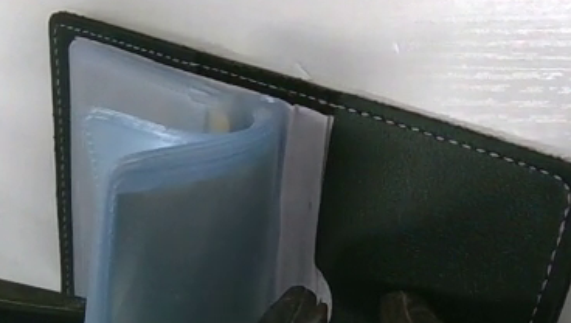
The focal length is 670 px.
> What is the true 3D distance from the surface at x=275, y=236 to the surface at x=526, y=219, in centimeters?
6.0 centimeters
> What is the true 3D distance from the surface at x=2, y=109 to the surface at x=506, y=92, in centimeters?
18.3 centimeters
> What is the true 3D distance from the surface at x=374, y=65 to the surface at x=252, y=84, in centimeters?
3.4 centimeters
> Depth of the surface at x=550, y=157 from the viewer, in centimeters?
11.9 centimeters
> What depth does the camera see the surface at x=252, y=84 at, in centimeters?
16.4 centimeters
> Okay, the surface at x=2, y=109 versus the surface at x=526, y=219: which one's closer to the camera?
The surface at x=526, y=219
> Of the surface at x=506, y=92 and the surface at x=275, y=236, which has the smaller depth?
The surface at x=506, y=92
